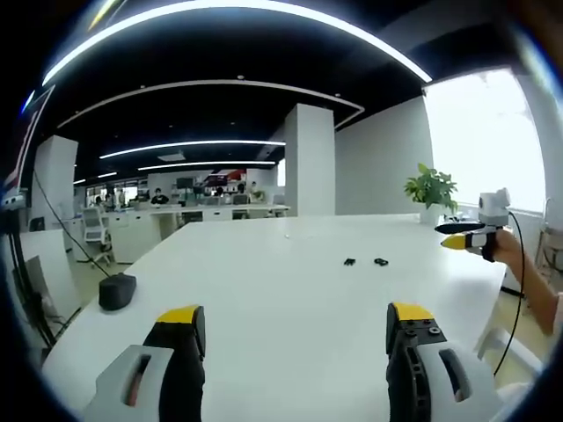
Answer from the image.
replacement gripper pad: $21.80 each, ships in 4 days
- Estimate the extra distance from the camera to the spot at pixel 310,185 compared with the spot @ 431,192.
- 218.6 cm
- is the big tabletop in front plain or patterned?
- plain white, no pattern
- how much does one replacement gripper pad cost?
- $21.80
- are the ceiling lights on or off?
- they're on
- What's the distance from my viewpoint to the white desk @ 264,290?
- 27.6 cm
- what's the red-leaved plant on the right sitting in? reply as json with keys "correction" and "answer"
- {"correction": "the plant's leaves are green, not red", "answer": "a white pot"}
